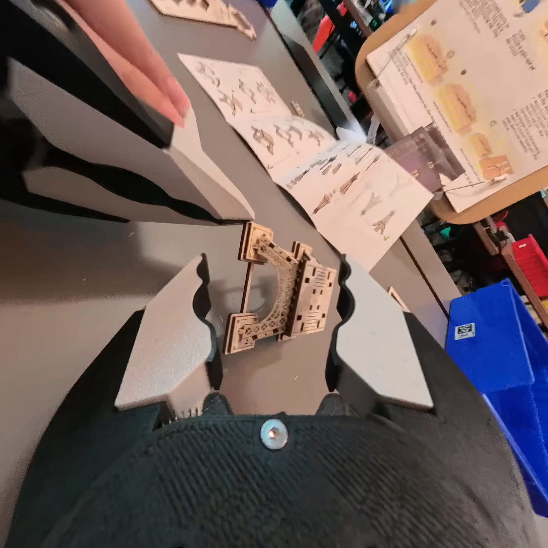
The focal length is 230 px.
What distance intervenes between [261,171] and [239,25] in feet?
1.043

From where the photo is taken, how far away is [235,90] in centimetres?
30.5

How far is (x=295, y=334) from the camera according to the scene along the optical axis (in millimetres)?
152

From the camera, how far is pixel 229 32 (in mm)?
359

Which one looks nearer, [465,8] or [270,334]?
[270,334]

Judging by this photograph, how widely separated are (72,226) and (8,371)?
0.082 meters

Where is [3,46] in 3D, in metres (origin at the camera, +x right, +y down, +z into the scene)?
(-0.069, -0.058, 0.058)

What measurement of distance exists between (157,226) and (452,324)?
52.5 centimetres

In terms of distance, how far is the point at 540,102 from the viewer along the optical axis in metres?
0.323

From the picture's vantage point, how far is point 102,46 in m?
0.077

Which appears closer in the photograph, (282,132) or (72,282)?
(72,282)

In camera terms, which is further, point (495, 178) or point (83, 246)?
point (495, 178)

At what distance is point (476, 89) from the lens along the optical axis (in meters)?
0.339

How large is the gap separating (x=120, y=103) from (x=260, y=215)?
18.0 centimetres

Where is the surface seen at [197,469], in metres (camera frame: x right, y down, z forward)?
(-0.015, 0.038, 0.045)

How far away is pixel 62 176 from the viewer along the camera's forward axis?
96 millimetres

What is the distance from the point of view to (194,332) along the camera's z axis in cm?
7.9
